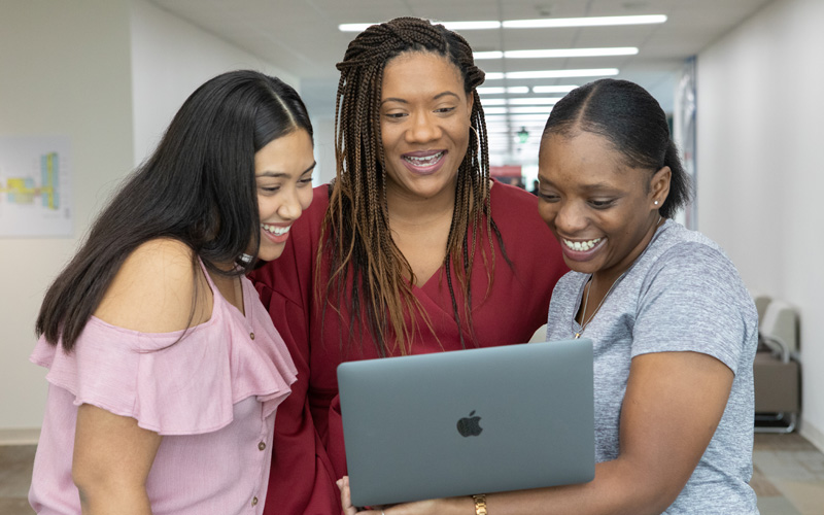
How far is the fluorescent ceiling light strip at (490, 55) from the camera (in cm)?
859.4
